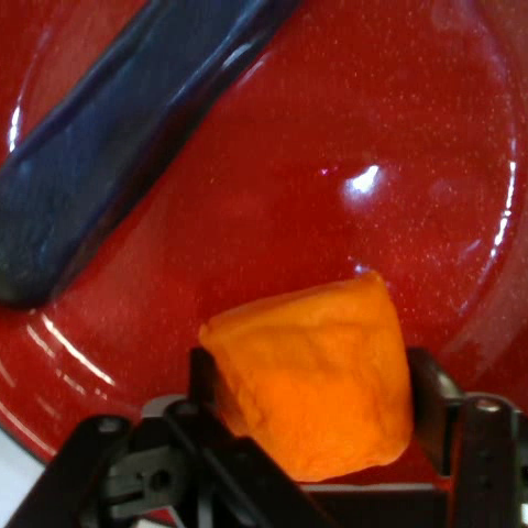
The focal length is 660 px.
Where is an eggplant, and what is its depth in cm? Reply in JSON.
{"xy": [110, 144], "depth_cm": 21.2}
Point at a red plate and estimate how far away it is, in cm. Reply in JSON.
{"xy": [329, 132], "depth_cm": 23.5}
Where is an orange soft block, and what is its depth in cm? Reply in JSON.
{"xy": [318, 385], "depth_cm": 16.3}
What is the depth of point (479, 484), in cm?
10.7
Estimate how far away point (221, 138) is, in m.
0.240
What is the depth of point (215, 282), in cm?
24.8
